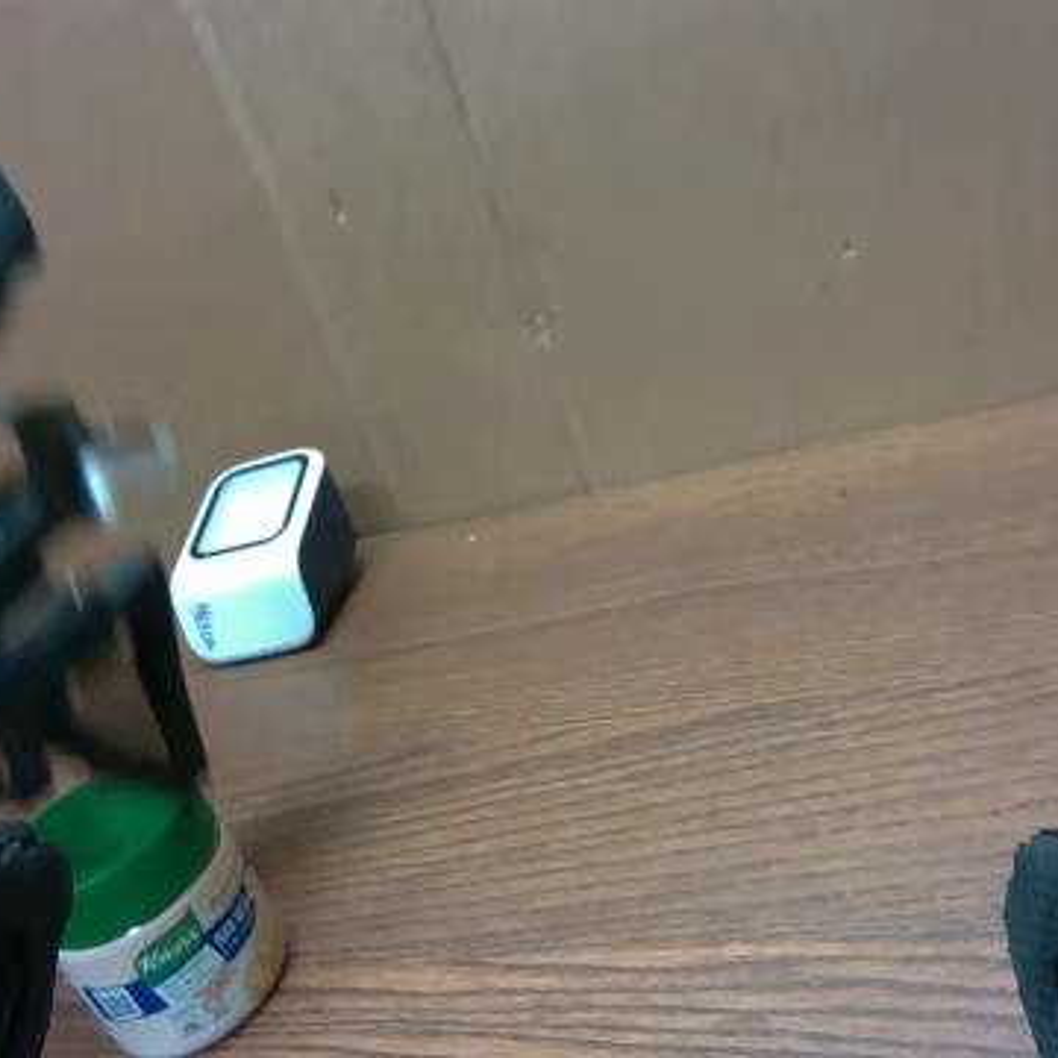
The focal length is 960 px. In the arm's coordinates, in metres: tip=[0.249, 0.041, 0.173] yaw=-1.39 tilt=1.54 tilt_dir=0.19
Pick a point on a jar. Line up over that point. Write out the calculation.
Jar: pixel (168, 959)
Going straight down, the gripper lands: below the image
Error right in the image ≈ -0.177 m
Error up in the image ≈ 0.143 m
Image right, in the arm's axes = (cos(yaw), sin(yaw)) = (cos(-1.39), sin(-1.39)) = (0.180, -0.984)
Image up, in the arm's axes = (-sin(yaw), cos(yaw)) = (0.984, 0.180)
Move = error right × image right + error up × image up = -0.177 × (0.180, -0.984) + 0.143 × (0.984, 0.180) = (0.109, 0.200) m
Target = tip + move = (0.249, 0.041) + (0.109, 0.200) = (0.358, 0.241) m
Distance to move = √(0.109² + 0.200²) = 0.228 m
Already lined up (within 0.02 m)? 0.228 ≥ 0.02, so no
